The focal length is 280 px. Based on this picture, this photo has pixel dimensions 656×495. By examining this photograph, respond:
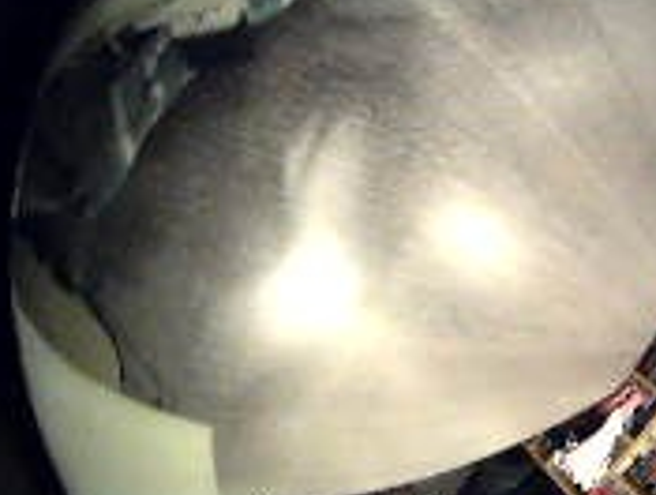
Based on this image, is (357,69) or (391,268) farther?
(391,268)

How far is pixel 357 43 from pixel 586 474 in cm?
153.2

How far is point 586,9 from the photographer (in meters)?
0.071

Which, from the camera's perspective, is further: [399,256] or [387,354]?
[387,354]

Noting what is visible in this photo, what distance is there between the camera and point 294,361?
14.0 centimetres

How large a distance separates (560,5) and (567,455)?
1446mm

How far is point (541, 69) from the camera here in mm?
87

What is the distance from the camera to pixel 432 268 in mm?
125

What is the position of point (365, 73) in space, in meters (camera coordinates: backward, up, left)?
(-0.094, 0.059, -0.007)

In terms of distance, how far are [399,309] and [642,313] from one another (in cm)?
31.8

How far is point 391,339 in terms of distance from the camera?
140 mm

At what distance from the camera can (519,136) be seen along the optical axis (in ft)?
0.329

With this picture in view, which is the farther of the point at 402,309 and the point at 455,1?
the point at 402,309

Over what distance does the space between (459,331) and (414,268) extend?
0.053 meters

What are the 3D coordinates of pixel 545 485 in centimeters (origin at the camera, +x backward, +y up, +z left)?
(-130.0, -190.5, -129.4)

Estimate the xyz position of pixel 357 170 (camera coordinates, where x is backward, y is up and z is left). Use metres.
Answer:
(-0.107, 0.028, -0.010)

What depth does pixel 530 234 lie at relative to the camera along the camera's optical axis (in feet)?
0.397

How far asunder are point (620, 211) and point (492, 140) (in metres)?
0.126

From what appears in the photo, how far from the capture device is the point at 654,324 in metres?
0.192

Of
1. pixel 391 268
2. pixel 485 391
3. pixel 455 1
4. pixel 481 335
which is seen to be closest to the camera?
pixel 455 1

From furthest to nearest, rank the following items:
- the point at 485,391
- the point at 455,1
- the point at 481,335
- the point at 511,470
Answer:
the point at 511,470, the point at 485,391, the point at 481,335, the point at 455,1

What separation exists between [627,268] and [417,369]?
201mm

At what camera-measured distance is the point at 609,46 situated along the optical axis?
0.076 meters
